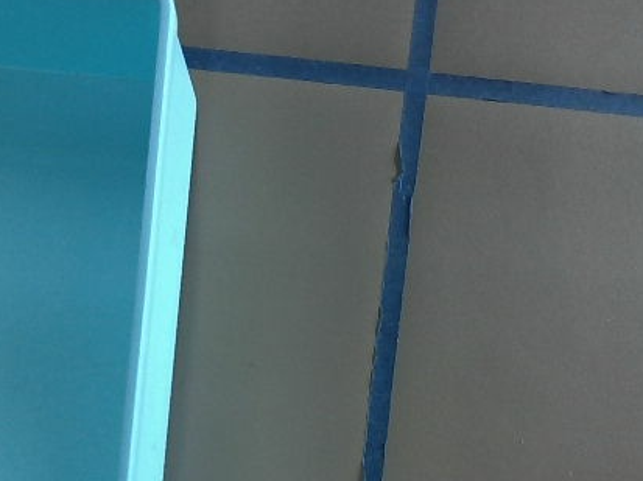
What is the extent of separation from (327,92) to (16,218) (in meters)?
0.157

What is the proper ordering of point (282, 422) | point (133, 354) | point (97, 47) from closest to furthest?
point (133, 354)
point (97, 47)
point (282, 422)

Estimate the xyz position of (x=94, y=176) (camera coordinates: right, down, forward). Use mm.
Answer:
(-106, -30, 337)

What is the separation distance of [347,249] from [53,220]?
13.8cm

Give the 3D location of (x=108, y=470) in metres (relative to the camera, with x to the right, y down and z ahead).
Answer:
(-0.100, 0.108, 0.329)

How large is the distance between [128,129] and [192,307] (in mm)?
88

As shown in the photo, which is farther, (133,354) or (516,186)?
(516,186)

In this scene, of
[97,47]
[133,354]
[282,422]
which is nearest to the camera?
[133,354]

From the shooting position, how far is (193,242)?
1.107 feet

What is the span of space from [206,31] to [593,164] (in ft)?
0.628

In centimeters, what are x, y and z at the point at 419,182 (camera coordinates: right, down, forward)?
(4.6, -2.7, 34.0)

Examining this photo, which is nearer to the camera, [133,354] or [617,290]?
[133,354]

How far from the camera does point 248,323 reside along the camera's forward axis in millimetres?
335

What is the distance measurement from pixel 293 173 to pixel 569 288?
5.51 inches

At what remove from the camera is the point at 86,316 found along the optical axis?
333 mm

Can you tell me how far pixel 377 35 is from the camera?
344 millimetres

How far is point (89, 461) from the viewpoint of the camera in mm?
329

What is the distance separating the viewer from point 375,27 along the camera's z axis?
344 millimetres

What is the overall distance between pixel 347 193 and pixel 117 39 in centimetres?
12.0

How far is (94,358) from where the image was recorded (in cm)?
33.2

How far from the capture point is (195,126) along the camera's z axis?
1.116 feet

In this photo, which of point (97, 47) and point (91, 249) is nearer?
point (97, 47)

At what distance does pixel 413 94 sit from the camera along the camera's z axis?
0.343m
